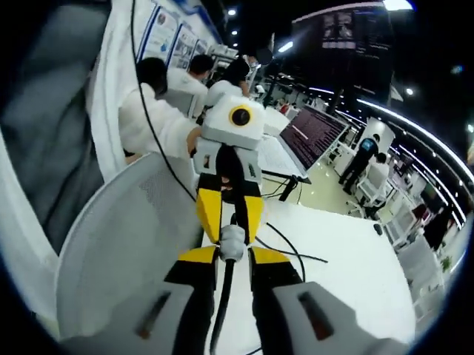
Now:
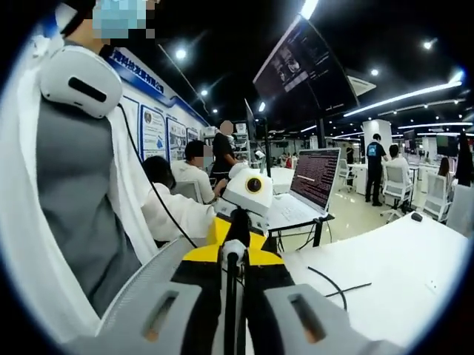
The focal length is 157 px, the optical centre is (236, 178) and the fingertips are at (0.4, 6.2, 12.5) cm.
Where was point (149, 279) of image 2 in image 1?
[111, 201]
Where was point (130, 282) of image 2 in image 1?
[90, 204]
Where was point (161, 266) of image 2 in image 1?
[126, 184]
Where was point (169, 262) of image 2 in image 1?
[136, 181]
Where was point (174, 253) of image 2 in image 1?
[144, 170]
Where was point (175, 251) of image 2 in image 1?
[146, 169]
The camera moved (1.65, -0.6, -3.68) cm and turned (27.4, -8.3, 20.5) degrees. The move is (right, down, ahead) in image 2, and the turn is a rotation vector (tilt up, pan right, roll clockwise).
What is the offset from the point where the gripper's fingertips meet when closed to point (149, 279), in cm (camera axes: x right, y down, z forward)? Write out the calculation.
Match in image 1: (111, 201)
Lens distortion: too large to triangulate
Estimated depth ≈ 16.6 cm
Right of the camera ≈ -12.6 cm
Down from the camera ≈ 14.8 cm
From the fingertips = (right, down, depth) - fingertips = (-12.6, 14.8, 16.6) - (0.4, 6.2, 12.5) = (-13.0, 8.6, 4.1) cm
Is that point where the fingertips would close? no
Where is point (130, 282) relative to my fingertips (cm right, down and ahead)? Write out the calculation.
Match in image 1: (90, 204)
Lens distortion: too large to triangulate
Estimated depth ≈ 13.9 cm
Right of the camera ≈ -14.3 cm
Down from the camera ≈ 14.0 cm
From the fingertips = (right, down, depth) - fingertips = (-14.3, 14.0, 13.9) - (0.4, 6.2, 12.5) = (-14.7, 7.8, 1.4) cm
Is that point where the fingertips would close? no
